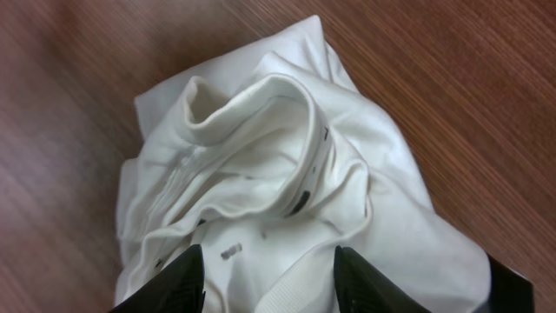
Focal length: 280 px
[request] how far forward along the gripper's pointing direction is the white cloth at column 265, row 131 relative to the finger tips
A) 2.6 centimeters
B) 1.6 centimeters
[reply] A) 2.6 centimeters
[request] Looking at the image, how far left or right of the fingertips is the white cloth at column 265, row 131 (centimetres)?
[reply] 0.4 centimeters to the left.
[request] Teleop check: in the wrist view, should I jog up or down to line up with the white cloth at column 265, row 131, and how far?
A) 3.6 centimeters down
B) 3.6 centimeters up
[reply] B) 3.6 centimeters up
